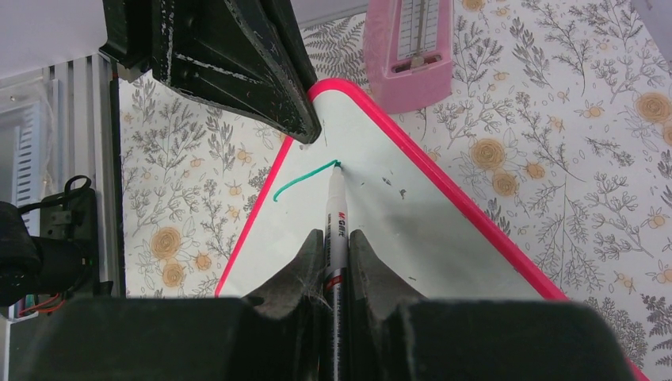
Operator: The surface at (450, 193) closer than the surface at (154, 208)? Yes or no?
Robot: yes
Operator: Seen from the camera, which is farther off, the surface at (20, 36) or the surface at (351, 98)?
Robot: the surface at (20, 36)
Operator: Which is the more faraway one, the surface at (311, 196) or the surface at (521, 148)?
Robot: the surface at (521, 148)
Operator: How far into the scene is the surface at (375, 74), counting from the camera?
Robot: ~402 millimeters
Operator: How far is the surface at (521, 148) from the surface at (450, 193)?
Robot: ~307 millimeters
